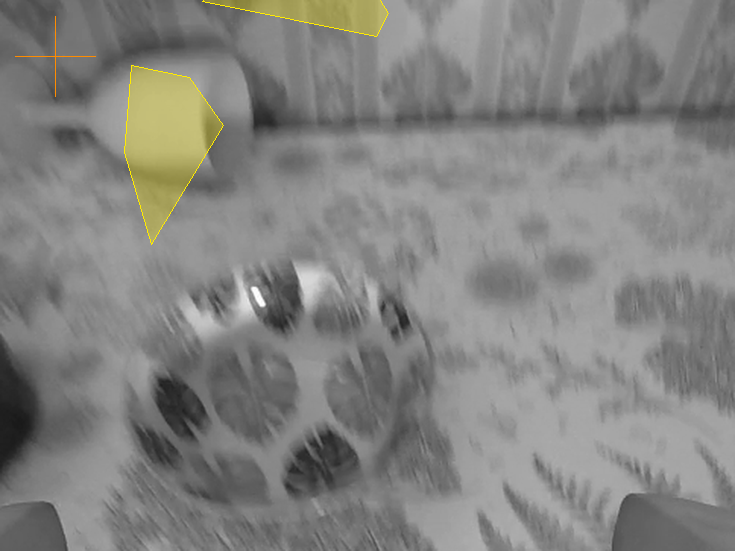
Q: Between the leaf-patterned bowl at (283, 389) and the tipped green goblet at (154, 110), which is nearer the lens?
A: Of the tipped green goblet at (154, 110) and the leaf-patterned bowl at (283, 389), the camera is closer to the leaf-patterned bowl.
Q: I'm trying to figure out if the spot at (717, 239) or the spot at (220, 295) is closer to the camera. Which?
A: Between the spot at (717, 239) and the spot at (220, 295), the lens is nearest to the spot at (220, 295).
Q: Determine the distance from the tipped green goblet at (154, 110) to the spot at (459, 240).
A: As the crow flies, the tipped green goblet at (154, 110) to the spot at (459, 240) is 211 mm.
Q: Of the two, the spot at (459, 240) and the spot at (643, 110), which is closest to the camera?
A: Measured from the camera, the closer of the spot at (459, 240) and the spot at (643, 110) is the spot at (459, 240).
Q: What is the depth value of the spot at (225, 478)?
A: Looking through the camera, the spot at (225, 478) is about 242 mm away.
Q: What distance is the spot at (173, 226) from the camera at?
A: The distance between the camera and the spot at (173, 226) comes out to 388 mm.
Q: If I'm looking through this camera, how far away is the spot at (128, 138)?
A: The camera sees the spot at (128, 138) at a depth of 394 mm.
